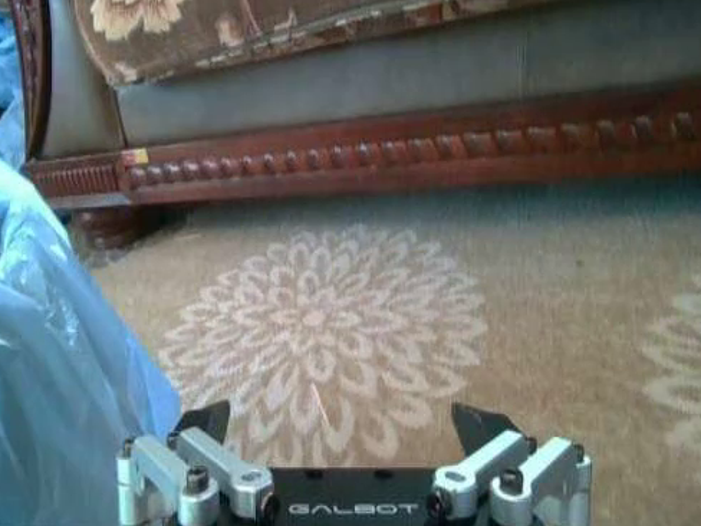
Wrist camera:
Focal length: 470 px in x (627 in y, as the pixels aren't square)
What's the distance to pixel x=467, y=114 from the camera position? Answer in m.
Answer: 0.648m.
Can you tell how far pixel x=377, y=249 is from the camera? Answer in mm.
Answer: Roughly 760mm from the viewpoint.
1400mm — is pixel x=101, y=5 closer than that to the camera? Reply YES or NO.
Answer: YES.
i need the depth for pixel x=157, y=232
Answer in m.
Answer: Close to 0.976m.
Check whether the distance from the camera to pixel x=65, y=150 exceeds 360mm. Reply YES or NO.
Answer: YES.
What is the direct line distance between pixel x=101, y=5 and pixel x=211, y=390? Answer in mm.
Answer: About 451mm apart.
